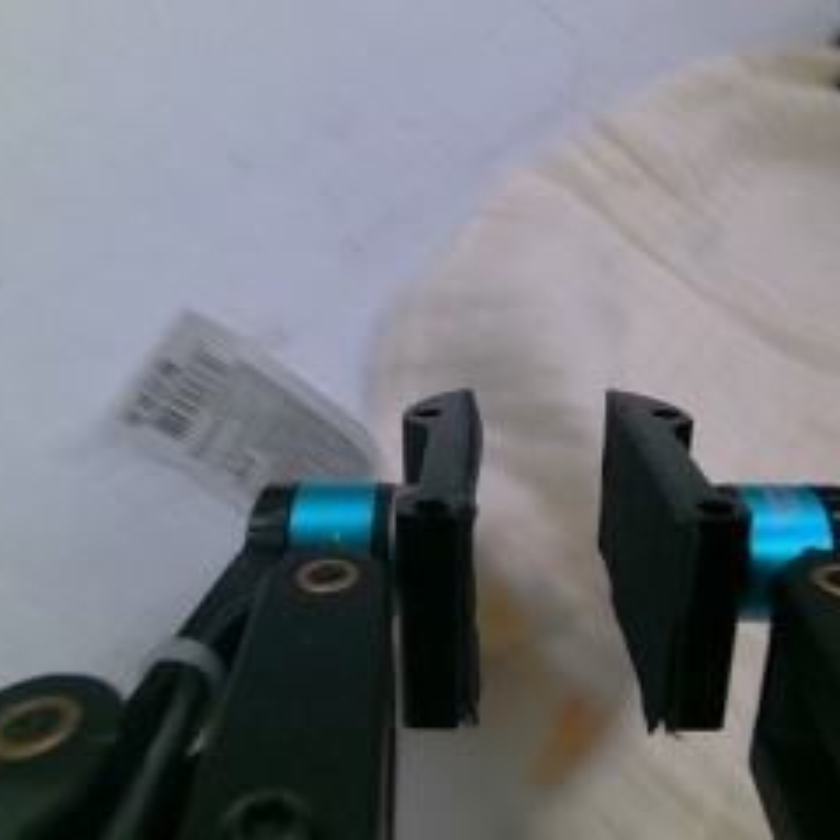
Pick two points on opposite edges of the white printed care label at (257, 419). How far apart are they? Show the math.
Physical size ~ 3.1 cm
Edge pixels: (211, 489), (289, 373)
Size in pixels = sqrt((289 - 211)**2 + (489 - 373)**2) = 140 px
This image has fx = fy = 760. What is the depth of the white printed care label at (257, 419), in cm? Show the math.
Distance = focal length * physical size / size in pixels = 760 * 3.1 / 140 = 16.8 cm
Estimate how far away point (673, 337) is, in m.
0.193
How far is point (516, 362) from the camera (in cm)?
17.5
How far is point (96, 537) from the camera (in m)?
0.142
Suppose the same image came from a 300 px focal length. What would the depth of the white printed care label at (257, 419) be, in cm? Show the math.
Distance = focal length * physical size / size in pixels = 300 * 3.1 / 140 = 6.6 cm
